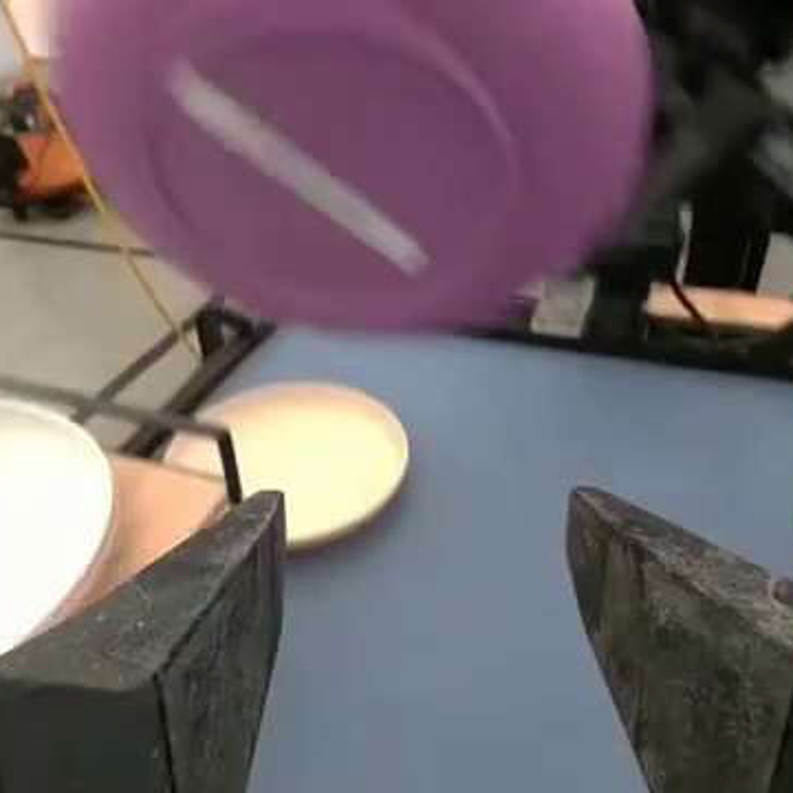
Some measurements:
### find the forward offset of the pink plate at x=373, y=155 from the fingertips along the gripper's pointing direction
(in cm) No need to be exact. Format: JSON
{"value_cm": 14}

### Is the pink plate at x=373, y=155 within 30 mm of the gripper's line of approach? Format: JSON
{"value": false}

